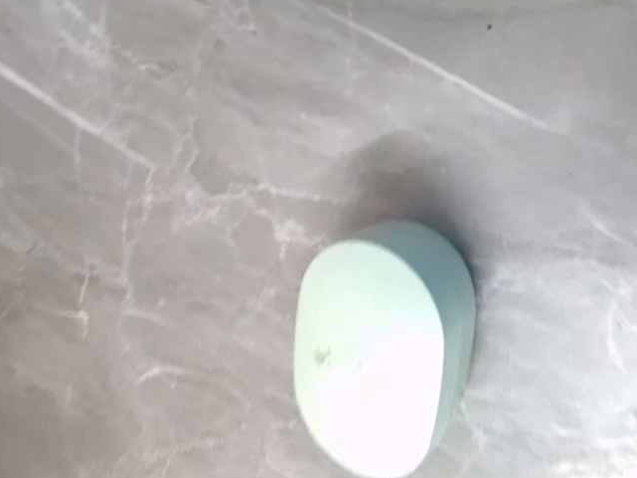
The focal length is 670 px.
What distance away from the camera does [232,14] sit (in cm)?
18.7

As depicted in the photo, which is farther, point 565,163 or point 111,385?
point 111,385

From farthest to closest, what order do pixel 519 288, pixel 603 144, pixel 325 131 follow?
pixel 325 131 → pixel 519 288 → pixel 603 144

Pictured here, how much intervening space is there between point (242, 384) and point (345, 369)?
73 mm

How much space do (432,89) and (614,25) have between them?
0.045 metres

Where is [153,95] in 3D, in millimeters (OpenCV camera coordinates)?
(-44, -39, 214)

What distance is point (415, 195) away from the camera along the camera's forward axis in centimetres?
16.8

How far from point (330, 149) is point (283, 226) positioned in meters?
0.028

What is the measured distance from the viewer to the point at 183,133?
0.211 meters

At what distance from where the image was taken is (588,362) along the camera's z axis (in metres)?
0.152

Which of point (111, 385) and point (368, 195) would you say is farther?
point (111, 385)

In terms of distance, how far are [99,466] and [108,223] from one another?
0.099 metres

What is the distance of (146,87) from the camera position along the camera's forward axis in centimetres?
21.4

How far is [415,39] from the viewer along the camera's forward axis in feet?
0.512

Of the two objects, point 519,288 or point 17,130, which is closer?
point 519,288

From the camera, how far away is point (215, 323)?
8.93 inches

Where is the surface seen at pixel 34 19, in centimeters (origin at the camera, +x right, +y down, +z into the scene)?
(-8.2, -6.4, 23.5)

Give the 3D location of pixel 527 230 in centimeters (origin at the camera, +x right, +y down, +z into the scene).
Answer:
(4.9, -0.2, 15.2)

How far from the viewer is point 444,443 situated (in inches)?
7.31

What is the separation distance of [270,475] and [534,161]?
0.139 metres

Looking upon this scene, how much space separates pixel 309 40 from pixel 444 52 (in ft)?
0.125

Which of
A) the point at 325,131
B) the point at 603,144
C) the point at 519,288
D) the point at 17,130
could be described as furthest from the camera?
the point at 17,130

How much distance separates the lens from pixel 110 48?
0.717 ft
